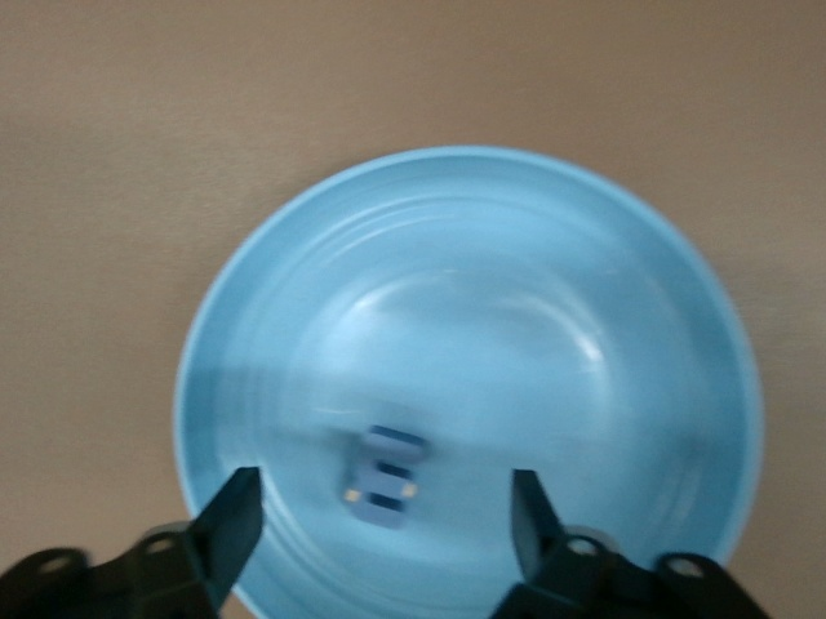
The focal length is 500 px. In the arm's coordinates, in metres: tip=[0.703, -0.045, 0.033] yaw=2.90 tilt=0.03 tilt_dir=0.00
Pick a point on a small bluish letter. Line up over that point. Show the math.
Small bluish letter: pixel (385, 477)
Where the gripper would land: (392, 468)
Gap right in the picture ≈ -0.003 m
Gap up in the picture ≈ -0.004 m
Picture right, in the arm's axes = (cos(yaw), sin(yaw)) = (cos(2.90), sin(2.90)) = (-0.971, 0.239)
Picture up, in the arm's axes = (-sin(yaw), cos(yaw)) = (-0.239, -0.971)
Move = gap right · picture right + gap up · picture up = -0.003 · (-0.971, 0.239) + (-0.004) · (-0.239, -0.971) = (0.004, 0.003) m
New position = tip + move = (0.703, -0.045) + (0.004, 0.003) = (0.707, -0.042) m
Distance to move = √(0.004² + 0.003²) = 0.005 m
Lined up to begin with (within 0.02 m)? 0.005 < 0.02, so yes
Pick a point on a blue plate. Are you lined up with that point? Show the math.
Blue plate: pixel (516, 310)
Where the gripper would land: (392, 468)
Gap right in the picture ≈ 0.047 m
Gap up in the picture ≈ 0.061 m
Picture right, in the arm's axes = (cos(yaw), sin(yaw)) = (cos(2.90), sin(2.90)) = (-0.971, 0.239)
Picture up, in the arm's axes = (-sin(yaw), cos(yaw)) = (-0.239, -0.971)
Move = gap right · picture right + gap up · picture up = 0.047 · (-0.971, 0.239) + 0.061 · (-0.239, -0.971) = (-0.060, -0.048) m
New position = tip + move = (0.703, -0.045) + (-0.060, -0.048) = (0.643, -0.093) m
Distance to move = √((-0.060)² + (-0.048)²) = 0.077 m
Lined up (within 0.02 m)? 0.077 ≥ 0.02, so no
